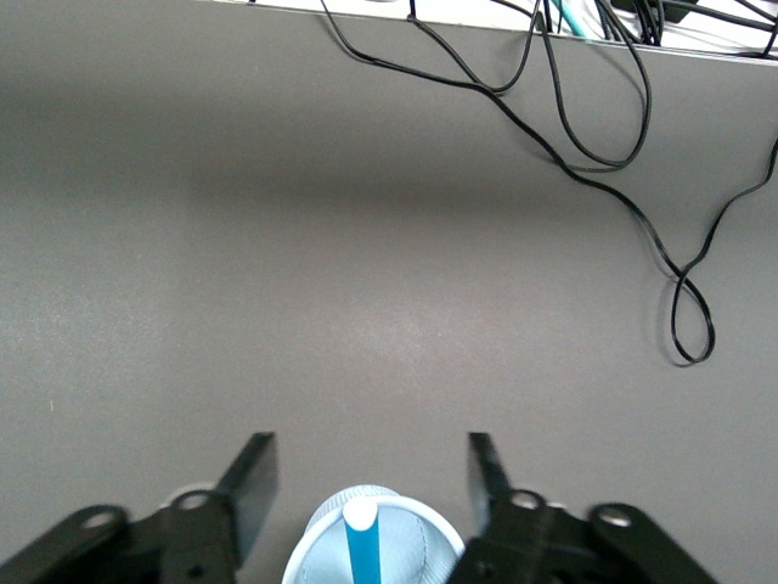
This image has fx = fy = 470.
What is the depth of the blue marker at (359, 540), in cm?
20.4
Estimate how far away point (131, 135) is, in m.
0.36
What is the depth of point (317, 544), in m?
0.26
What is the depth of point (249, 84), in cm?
38.8
